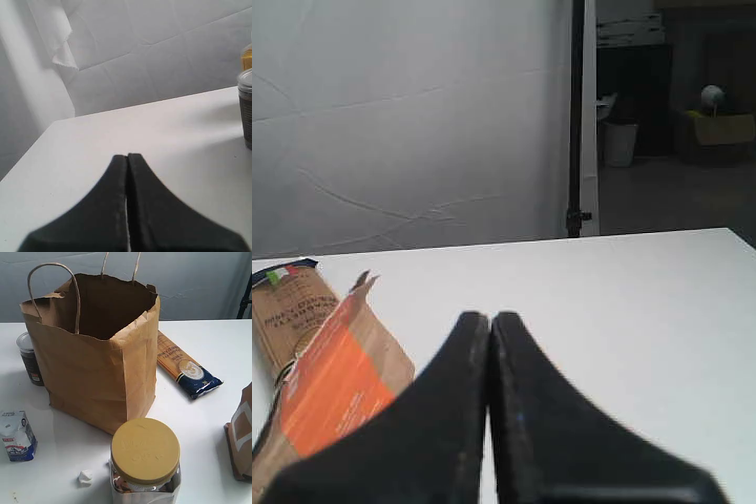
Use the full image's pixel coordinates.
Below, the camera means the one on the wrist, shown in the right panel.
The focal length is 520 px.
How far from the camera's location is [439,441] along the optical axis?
0.065m

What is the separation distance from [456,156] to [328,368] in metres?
0.747

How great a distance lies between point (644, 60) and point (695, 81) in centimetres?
39.8

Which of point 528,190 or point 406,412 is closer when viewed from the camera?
point 406,412

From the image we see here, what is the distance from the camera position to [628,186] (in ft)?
10.391

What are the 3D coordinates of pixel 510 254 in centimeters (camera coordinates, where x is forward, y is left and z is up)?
(68.2, -0.9, -0.3)

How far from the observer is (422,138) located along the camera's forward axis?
2.987 ft

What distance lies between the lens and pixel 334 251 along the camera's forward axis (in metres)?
0.987

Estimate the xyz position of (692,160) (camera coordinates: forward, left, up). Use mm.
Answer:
(3506, -1254, 615)

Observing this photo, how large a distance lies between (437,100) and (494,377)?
0.844 meters

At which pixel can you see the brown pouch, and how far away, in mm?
[329,393], 213 mm

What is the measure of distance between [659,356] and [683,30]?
3780mm

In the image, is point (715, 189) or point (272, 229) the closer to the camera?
point (272, 229)

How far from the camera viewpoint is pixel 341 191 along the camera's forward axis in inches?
36.95

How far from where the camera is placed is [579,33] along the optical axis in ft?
2.667

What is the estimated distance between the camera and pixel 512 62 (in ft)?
2.839

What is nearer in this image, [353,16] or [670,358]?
[670,358]

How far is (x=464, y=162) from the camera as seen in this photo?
935mm
